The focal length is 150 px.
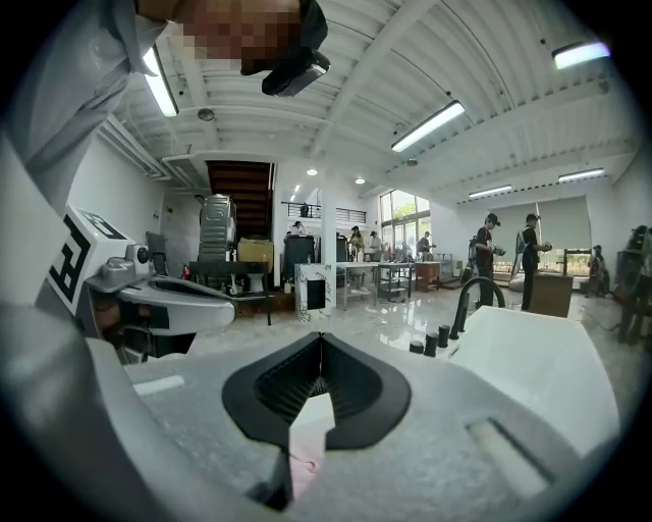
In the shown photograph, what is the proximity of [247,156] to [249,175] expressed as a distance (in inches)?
23.03

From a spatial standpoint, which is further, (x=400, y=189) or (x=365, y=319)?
(x=400, y=189)

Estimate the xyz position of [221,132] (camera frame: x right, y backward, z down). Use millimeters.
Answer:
(-1601, -1763, -1997)

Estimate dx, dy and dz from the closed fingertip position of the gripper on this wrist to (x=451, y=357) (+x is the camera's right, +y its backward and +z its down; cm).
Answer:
(50.6, -32.5, 33.1)

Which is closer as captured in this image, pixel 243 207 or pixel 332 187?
pixel 332 187

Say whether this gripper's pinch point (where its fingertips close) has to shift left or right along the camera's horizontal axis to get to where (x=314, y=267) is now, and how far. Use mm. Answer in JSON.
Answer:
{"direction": "left", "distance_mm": 114}

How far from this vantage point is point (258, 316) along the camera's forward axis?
220.0 cm

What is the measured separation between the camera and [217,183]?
8.910 ft

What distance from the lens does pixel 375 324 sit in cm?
192.9

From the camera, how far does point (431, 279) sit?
3.565 m

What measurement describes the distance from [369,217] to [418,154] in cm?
308.4

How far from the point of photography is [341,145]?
237.9 centimetres

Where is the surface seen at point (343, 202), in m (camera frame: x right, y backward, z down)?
(0.729, -5.179, -1.952)

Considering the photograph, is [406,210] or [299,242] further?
[406,210]

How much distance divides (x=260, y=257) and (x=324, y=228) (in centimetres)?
118.3

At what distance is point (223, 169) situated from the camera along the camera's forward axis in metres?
2.555

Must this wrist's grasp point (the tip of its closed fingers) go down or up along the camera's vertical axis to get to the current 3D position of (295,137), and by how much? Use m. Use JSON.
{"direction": "up", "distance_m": 2.061}

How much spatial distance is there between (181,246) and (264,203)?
266.7 centimetres

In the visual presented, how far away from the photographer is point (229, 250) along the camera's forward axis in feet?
7.952

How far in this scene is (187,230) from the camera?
11.731 feet

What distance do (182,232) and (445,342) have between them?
543.0 cm

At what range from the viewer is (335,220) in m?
2.713

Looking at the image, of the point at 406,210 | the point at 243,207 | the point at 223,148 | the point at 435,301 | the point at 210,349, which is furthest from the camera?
the point at 406,210

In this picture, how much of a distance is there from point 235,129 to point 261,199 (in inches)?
64.69

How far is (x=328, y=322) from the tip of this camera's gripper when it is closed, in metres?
2.126

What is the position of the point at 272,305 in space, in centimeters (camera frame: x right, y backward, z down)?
(-81.1, -236.0, 75.9)

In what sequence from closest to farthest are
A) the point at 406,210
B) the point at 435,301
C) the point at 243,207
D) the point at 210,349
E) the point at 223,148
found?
the point at 210,349, the point at 223,148, the point at 435,301, the point at 243,207, the point at 406,210
